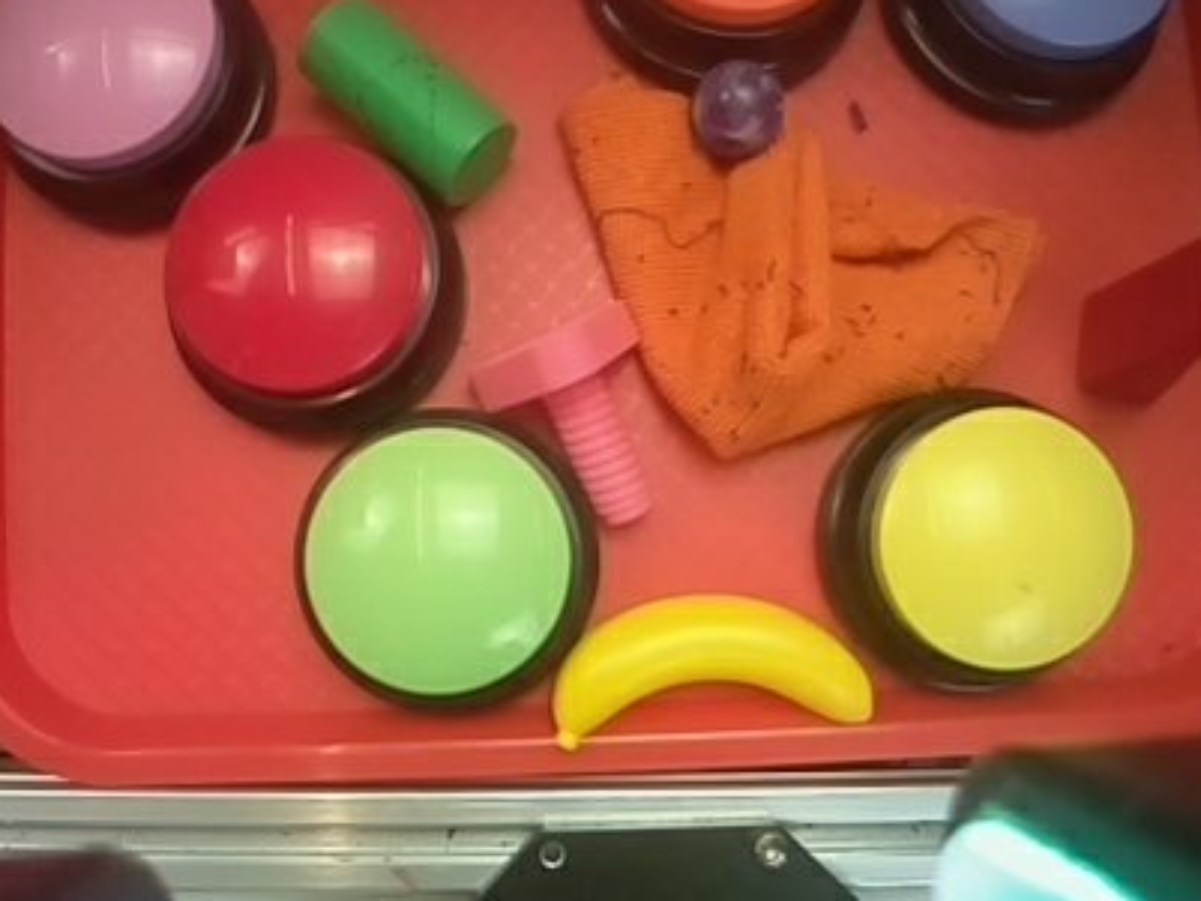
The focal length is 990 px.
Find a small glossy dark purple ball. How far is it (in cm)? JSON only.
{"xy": [738, 109], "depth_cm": 26.8}
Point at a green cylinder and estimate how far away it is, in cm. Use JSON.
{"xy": [405, 94], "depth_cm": 27.0}
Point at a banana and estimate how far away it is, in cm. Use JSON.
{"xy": [711, 666], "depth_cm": 27.3}
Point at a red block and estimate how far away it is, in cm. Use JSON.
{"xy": [1151, 318], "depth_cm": 26.7}
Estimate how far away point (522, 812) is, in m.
0.29
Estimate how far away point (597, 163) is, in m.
0.28
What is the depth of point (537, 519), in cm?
26.4
